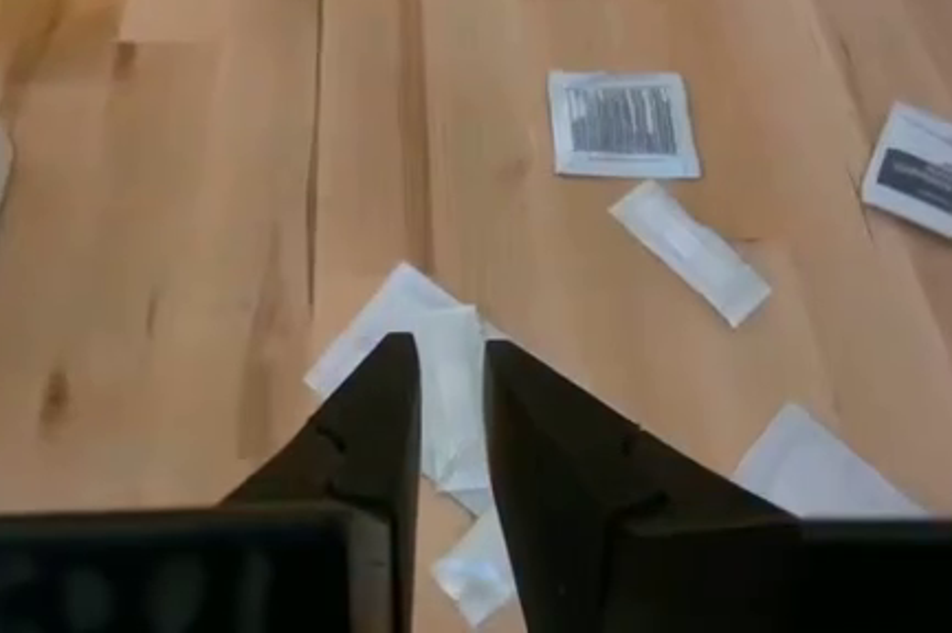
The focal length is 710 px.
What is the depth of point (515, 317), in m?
0.248
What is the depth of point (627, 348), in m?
0.243
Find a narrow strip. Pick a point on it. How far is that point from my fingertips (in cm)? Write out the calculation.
Where the fingertips would meet: at (459, 368), depth ≈ 11.0 cm
Narrow strip: at (689, 253), depth ≈ 25.9 cm
Ahead = object depth − fingertip depth = 25.9 − 11.0 = 14.9 cm
Right of the fingertips ≈ 9.8 cm
Down from the fingertips ≈ -1.5 cm
Total distance = √(ahead² + right² + down²) = √(14.9² + 9.8² + (-1.5)²) = 17.9 cm
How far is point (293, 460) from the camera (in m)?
0.068
